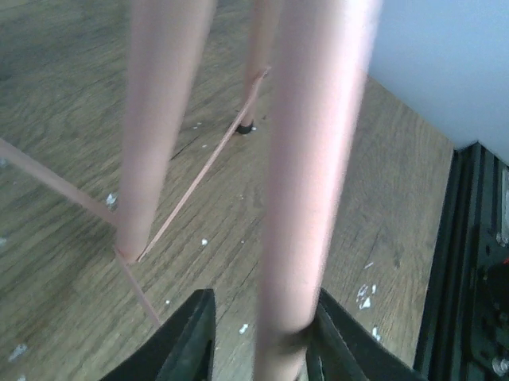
Left/right offset of the leg located at x=324, y=51 with respect to the end effector? Answer in a sentence. The arm's lateral step to align the jaws with the leg located at x=324, y=51 is 1.1 cm to the right.
What depth would a depth sensor at the camera report for the leg located at x=324, y=51? Answer in a sentence. From the lens, the leg located at x=324, y=51 is about 5.6 cm away.
How far up or down in the gripper frame must the TCP shift to be aligned with the leg located at x=324, y=51? Answer in a sentence. The gripper-frame vertical offset from the gripper line to the leg located at x=324, y=51 comes out to 7.1 cm up.
